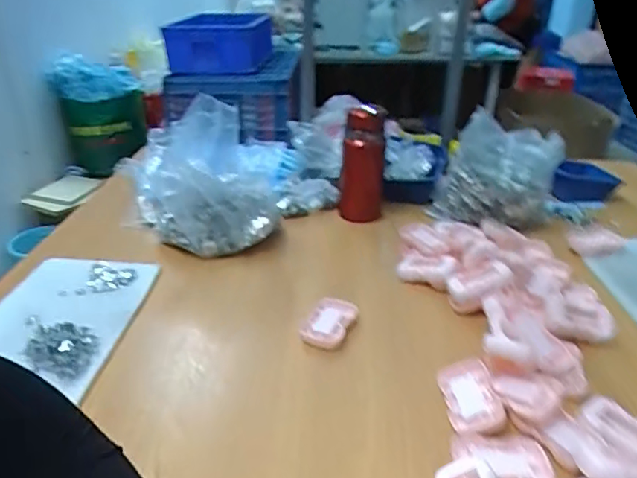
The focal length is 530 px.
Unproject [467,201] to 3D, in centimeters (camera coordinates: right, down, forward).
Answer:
(28.8, -7.2, 101.8)

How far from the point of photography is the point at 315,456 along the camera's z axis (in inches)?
20.64

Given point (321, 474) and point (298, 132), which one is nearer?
point (321, 474)

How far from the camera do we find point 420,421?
579 mm

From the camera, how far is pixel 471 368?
61.2cm

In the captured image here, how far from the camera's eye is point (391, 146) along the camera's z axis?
1.14 m

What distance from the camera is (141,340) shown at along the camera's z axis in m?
0.70

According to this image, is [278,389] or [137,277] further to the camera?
[137,277]

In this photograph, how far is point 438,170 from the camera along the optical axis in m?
1.15

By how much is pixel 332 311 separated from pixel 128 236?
0.52m

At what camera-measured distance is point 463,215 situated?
1032mm

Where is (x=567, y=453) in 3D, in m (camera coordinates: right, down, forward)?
(0.245, 0.211, 0.519)

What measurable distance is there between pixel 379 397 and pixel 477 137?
23.36 inches

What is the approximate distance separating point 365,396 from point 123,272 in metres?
0.44

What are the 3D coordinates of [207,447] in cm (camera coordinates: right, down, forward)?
(-11.2, 20.9, 53.1)

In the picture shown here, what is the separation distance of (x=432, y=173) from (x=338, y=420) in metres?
0.72

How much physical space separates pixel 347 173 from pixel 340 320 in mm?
403

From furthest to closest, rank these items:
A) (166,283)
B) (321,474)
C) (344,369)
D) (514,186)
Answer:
(514,186)
(166,283)
(344,369)
(321,474)

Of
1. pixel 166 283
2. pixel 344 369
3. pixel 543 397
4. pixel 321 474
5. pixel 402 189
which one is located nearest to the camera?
pixel 321 474

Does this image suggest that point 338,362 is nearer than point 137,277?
Yes

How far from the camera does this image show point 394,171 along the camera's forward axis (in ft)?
3.80

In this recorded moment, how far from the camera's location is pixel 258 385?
2.037 feet

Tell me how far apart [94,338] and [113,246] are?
447 mm
